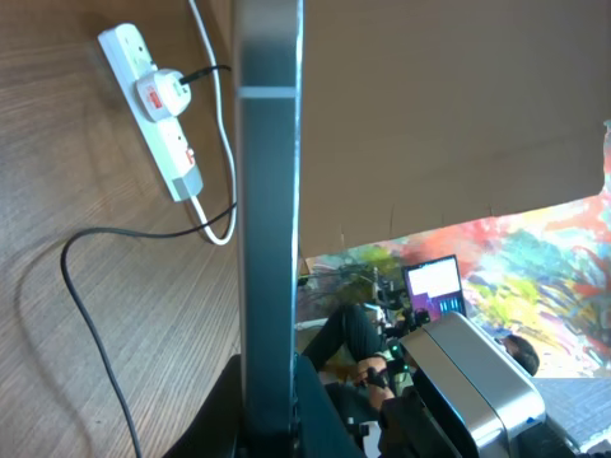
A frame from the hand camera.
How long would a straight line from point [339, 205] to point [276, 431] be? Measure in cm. about 85.3 centimetres
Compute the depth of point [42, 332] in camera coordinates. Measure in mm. about 285 millimetres
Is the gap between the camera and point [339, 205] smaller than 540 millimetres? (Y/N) N
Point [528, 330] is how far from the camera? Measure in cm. about 233.6 centimetres
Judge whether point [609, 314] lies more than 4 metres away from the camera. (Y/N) N
